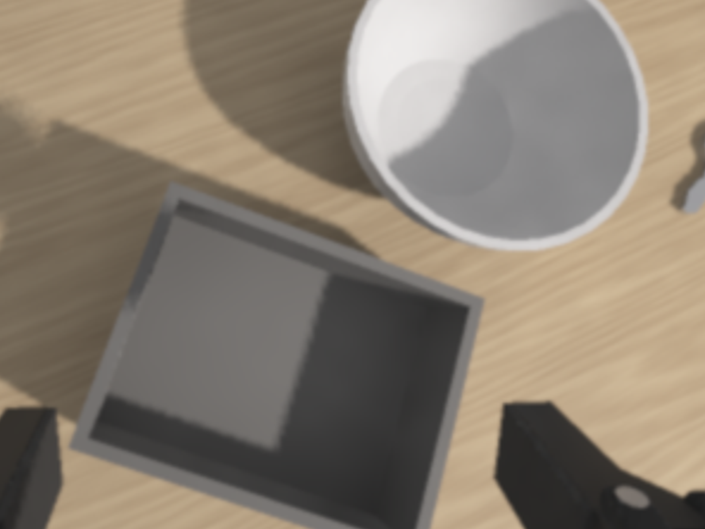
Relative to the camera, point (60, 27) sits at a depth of 0.192 metres.
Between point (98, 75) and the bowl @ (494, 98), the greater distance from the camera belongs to the bowl @ (494, 98).
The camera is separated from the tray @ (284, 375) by 0.206 metres.
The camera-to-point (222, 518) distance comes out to 0.198 metres.
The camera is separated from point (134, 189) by 0.197 metres.
